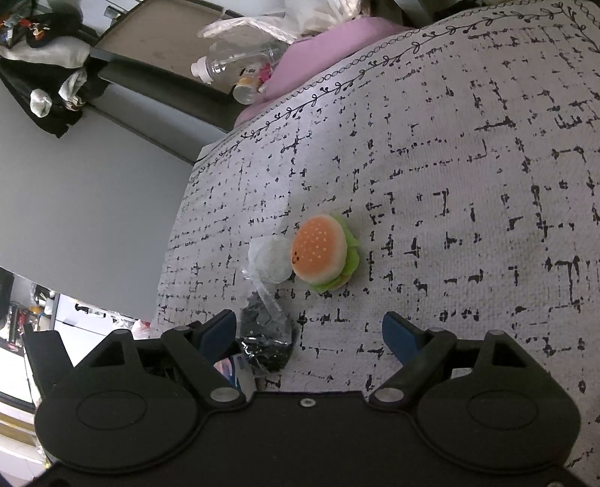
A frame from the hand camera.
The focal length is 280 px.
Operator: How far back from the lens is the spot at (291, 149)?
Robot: 30.9 centimeters
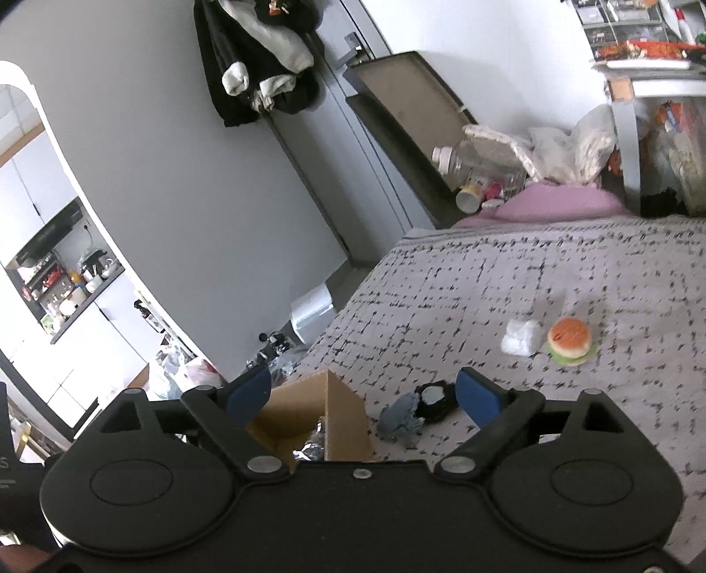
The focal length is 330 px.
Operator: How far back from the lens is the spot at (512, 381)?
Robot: 33.4 centimeters
